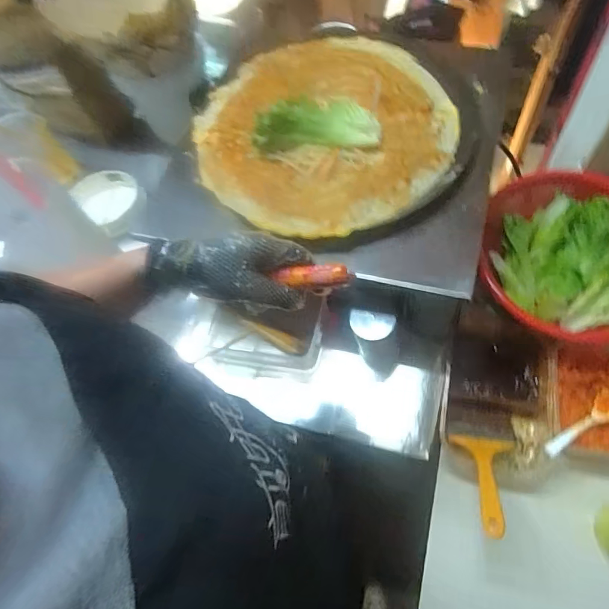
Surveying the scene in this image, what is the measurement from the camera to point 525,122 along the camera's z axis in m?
1.09

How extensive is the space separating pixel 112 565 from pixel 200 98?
33.61 inches

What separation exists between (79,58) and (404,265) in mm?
673

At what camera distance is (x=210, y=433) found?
282mm

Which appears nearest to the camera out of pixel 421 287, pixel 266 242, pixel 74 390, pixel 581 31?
pixel 74 390

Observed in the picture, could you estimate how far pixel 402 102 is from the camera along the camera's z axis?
2.021 feet

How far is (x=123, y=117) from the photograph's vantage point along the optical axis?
2.993ft

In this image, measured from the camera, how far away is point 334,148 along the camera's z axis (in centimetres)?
57.9

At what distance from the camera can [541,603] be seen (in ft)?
1.64

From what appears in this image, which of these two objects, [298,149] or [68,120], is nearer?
[298,149]

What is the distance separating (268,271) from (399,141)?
300mm

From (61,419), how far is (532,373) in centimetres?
57.7

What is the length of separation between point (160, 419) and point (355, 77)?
58.6 cm

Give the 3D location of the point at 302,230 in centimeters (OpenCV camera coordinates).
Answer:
(0.3, -9.4, 54.7)

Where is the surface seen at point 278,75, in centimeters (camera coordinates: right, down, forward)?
(-3.4, -34.5, 66.3)

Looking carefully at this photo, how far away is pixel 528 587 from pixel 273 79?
777 millimetres

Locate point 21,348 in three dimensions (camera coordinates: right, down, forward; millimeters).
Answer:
(-144, 22, 253)

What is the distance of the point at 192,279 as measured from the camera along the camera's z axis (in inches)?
15.50

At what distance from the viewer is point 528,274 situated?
66.8 centimetres

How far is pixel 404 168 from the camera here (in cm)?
55.3

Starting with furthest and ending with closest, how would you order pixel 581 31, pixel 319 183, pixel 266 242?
pixel 581 31, pixel 319 183, pixel 266 242

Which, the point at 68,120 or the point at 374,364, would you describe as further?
the point at 68,120

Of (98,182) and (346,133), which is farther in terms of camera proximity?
(98,182)
